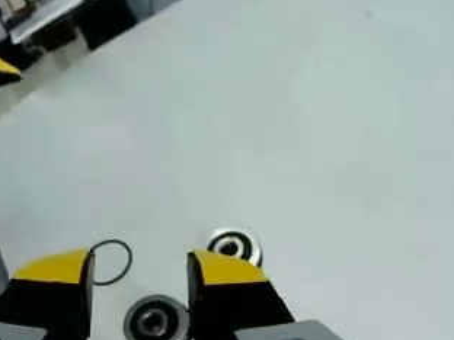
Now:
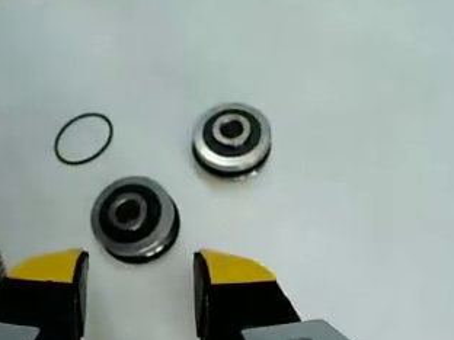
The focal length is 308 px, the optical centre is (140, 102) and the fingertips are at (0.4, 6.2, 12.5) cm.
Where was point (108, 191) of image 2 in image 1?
[135, 307]
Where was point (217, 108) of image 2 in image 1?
[216, 232]
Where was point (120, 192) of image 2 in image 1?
[145, 308]
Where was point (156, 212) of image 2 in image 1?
[175, 321]
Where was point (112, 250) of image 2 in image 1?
out of view
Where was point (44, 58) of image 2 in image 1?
[60, 186]
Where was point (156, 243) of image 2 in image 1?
out of view
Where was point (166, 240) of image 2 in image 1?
[185, 339]
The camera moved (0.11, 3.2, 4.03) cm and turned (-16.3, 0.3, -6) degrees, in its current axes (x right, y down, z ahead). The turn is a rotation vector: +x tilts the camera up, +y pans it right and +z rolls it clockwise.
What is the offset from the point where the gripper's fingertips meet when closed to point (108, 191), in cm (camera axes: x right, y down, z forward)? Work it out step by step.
Match in image 1: (135, 307)
Lens distortion: too large to triangulate
Depth ≈ 15.2 cm
Right of the camera = (x - centre x) × depth / focal length = (108 - 140) × 15.2 / 308 = -1.6 cm
Down from the camera = (y - centre y) × depth / focal length = (191 - 102) × 15.2 / 308 = 4.4 cm
Offset = (right, down, depth) - fingertips = (-1.6, 4.4, 15.2) - (0.4, 6.2, 12.5) = (-2.0, -1.8, 2.7) cm
Would closing now pinch that exact spot? no
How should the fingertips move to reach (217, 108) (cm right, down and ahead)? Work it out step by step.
Match in image 1: (216, 232)
Lens distortion: too large to triangulate
Depth ≈ 16.8 cm
Right of the camera = (x - centre x) × depth / focal length = (217 - 140) × 16.8 / 308 = 4.2 cm
Down from the camera = (y - centre y) × depth / focal length = (108 - 102) × 16.8 / 308 = 0.3 cm
Offset = (right, down, depth) - fingertips = (4.2, 0.3, 16.8) - (0.4, 6.2, 12.5) = (3.8, -5.9, 4.3) cm
Would closing now pinch that exact spot? no
